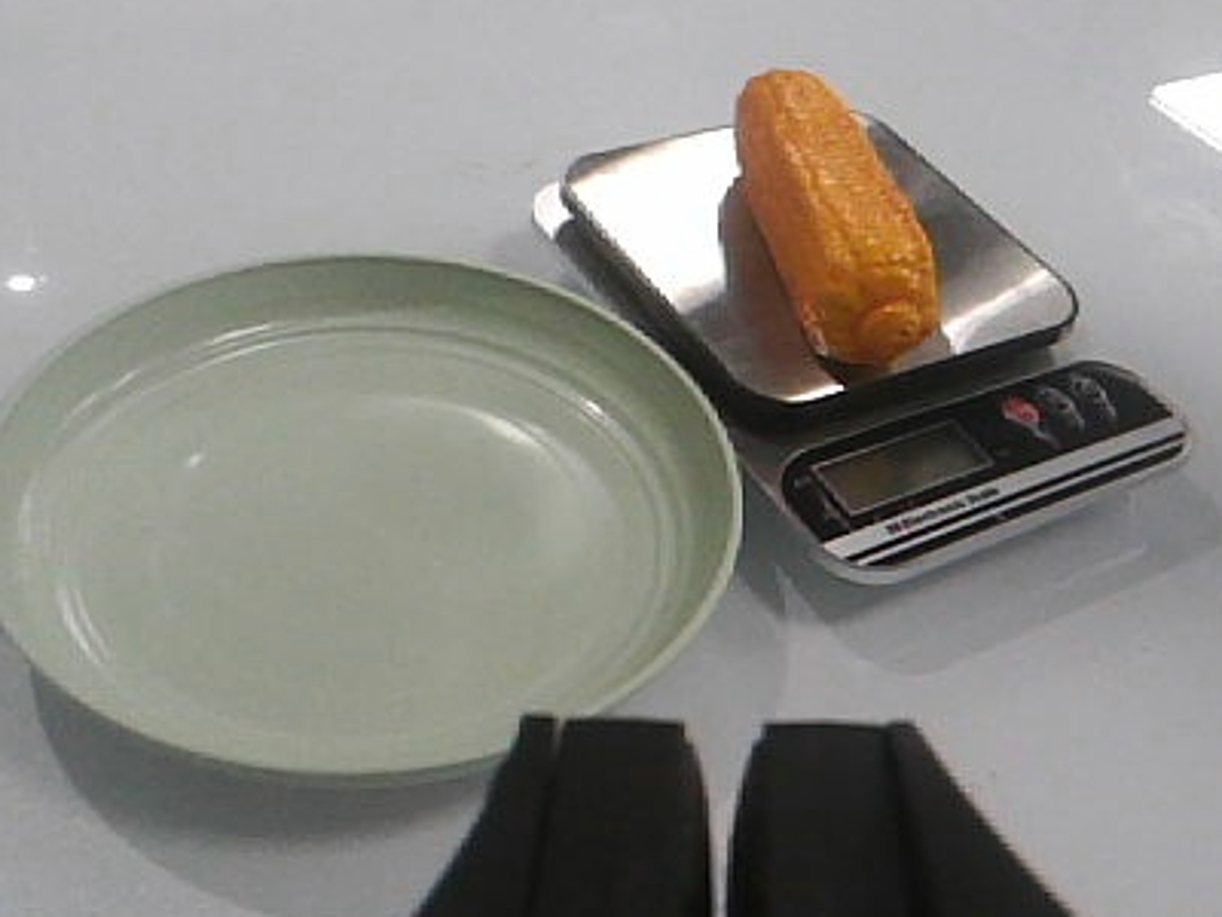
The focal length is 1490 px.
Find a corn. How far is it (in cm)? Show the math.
Location: (844, 236)
Edge pixels: (765, 244), (897, 186)
Size in the image = √((897 - 765)² + (244 - 186)²) = 144 px
Physical size ≈ 4.4 cm
Depth = focal length · physical size / size in the image = 1490 · 4.4 / 144 = 45.5 cm
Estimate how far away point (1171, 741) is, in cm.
41.5
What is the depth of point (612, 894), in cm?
9.1
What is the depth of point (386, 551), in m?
0.413
